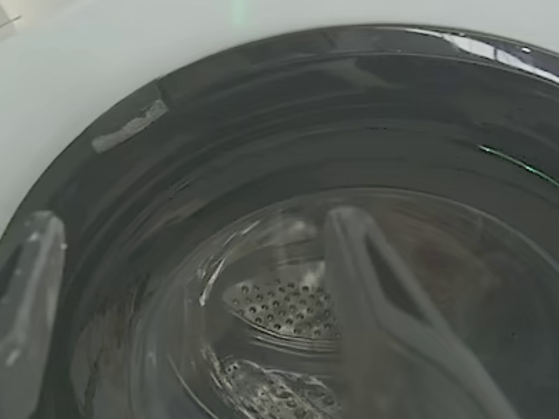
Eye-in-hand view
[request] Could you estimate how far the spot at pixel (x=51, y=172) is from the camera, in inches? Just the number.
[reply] 15.1
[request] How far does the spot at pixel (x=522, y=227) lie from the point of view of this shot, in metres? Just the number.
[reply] 0.413
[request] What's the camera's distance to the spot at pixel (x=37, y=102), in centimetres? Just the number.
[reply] 39.5
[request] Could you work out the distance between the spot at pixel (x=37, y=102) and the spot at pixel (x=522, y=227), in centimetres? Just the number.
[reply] 29.8
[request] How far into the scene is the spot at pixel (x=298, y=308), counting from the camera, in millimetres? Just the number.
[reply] 491
